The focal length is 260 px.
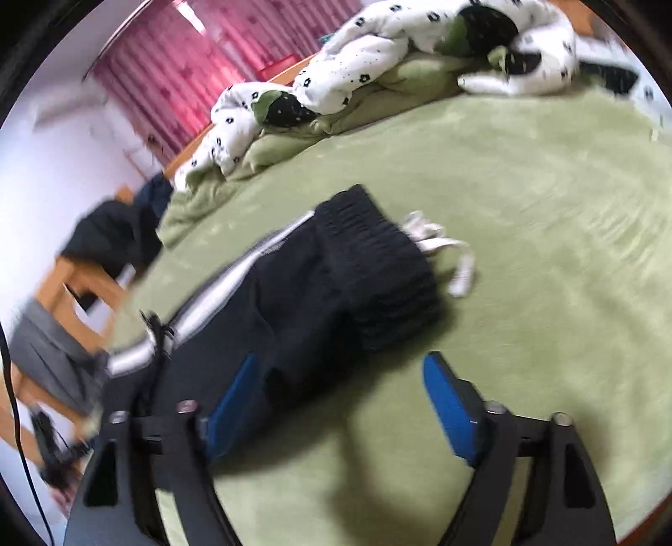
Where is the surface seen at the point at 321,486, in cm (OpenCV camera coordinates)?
(-1.3, 13.1, 13.1)

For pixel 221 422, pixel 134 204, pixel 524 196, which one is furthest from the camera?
pixel 134 204

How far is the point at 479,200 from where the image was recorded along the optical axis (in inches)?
8.23

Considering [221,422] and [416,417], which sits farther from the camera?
[416,417]

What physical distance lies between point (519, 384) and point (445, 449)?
0.05 metres

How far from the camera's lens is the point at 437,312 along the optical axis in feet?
0.49

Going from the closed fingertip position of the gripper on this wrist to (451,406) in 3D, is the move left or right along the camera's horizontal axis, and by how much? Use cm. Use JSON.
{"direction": "right", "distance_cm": 3.6}

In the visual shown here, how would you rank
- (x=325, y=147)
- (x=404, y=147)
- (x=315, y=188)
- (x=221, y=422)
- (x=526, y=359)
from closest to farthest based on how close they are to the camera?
1. (x=221, y=422)
2. (x=526, y=359)
3. (x=404, y=147)
4. (x=315, y=188)
5. (x=325, y=147)

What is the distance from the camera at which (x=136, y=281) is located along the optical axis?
0.90m

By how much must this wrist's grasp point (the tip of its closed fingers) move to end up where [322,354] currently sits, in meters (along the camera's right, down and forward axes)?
(-0.012, 0.006, 0.029)

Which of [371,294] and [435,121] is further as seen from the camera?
[435,121]

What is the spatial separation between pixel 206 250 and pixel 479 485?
62.3 cm

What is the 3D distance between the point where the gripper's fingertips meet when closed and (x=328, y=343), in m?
0.03

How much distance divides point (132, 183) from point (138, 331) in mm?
1938

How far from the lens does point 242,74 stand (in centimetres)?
156.5

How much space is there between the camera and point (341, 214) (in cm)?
19.5

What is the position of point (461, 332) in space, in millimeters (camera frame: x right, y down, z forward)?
(76, 29, 149)

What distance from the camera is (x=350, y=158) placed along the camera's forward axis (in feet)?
1.41

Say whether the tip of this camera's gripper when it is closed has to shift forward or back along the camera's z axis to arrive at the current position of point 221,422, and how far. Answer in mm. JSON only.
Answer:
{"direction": "back", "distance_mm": 66}

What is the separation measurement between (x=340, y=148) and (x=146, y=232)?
92.7cm

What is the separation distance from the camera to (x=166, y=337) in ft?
1.06

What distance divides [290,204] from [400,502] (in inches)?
17.00

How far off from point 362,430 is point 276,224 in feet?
1.12

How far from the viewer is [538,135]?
8.52 inches

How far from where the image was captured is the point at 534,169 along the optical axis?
0.630 feet

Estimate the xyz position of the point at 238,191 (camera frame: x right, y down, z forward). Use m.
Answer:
(-0.314, -0.292, 0.718)

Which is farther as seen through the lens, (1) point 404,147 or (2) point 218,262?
(2) point 218,262
